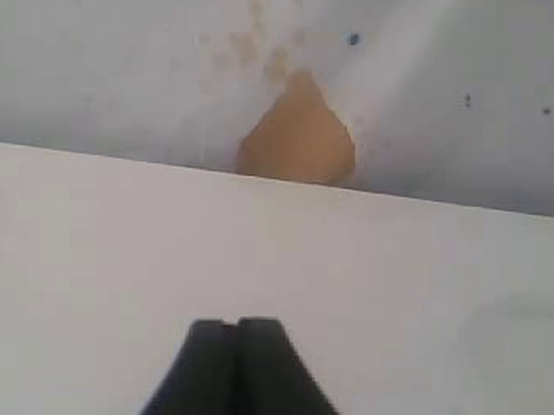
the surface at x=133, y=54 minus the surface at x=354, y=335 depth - 4.5 inches
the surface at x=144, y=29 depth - 23.2 inches
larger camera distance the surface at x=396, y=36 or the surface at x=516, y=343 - the surface at x=396, y=36
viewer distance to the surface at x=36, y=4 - 22.6 inches
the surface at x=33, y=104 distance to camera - 24.4 inches
